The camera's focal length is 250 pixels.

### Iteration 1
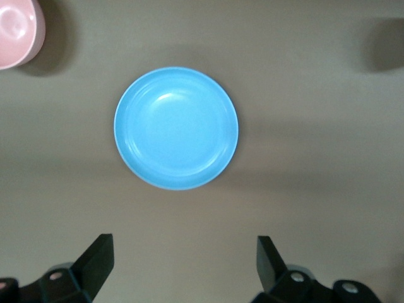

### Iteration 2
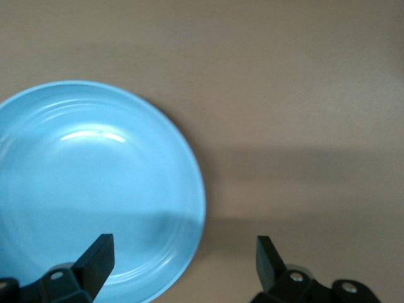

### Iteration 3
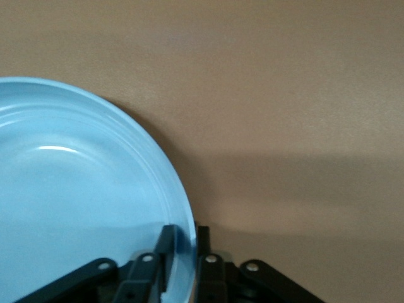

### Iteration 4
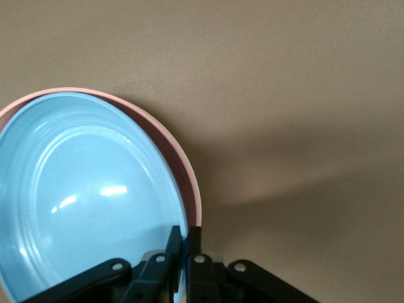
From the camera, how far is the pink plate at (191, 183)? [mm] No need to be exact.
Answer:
About 191 mm
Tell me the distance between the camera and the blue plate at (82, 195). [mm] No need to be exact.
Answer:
About 183 mm
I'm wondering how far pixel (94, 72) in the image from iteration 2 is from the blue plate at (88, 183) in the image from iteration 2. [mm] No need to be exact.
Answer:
About 98 mm
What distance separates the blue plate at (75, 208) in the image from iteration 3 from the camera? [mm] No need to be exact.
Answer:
About 162 mm
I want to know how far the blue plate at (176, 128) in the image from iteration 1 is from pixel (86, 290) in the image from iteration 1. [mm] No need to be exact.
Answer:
About 316 mm
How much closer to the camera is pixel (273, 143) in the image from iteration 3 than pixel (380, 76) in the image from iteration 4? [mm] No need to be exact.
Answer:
32 mm
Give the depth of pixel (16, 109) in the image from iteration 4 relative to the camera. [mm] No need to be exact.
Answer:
About 185 mm
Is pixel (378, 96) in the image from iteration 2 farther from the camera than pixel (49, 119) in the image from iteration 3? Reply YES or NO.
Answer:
YES
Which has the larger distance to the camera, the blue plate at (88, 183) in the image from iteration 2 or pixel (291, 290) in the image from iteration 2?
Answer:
The blue plate at (88, 183) in the image from iteration 2
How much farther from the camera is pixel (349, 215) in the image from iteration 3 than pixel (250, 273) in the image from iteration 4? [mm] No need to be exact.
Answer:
62 mm
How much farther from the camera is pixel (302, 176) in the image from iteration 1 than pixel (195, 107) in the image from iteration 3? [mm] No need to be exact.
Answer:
277 mm
